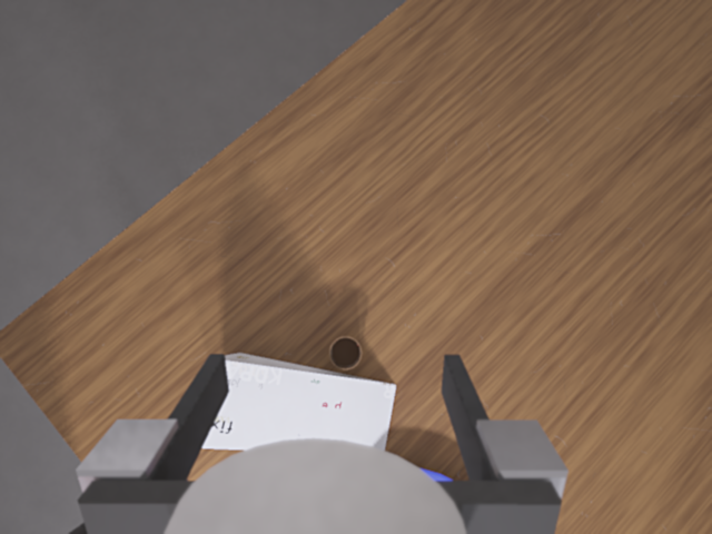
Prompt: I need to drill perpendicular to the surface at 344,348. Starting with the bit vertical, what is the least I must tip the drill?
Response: 0°.

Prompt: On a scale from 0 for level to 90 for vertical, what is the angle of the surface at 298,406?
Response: 29°.

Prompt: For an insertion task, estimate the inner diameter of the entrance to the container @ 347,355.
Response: 3 centimetres.

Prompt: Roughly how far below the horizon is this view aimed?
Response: 80°.

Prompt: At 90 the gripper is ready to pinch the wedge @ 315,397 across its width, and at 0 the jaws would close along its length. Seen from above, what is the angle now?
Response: 11°.

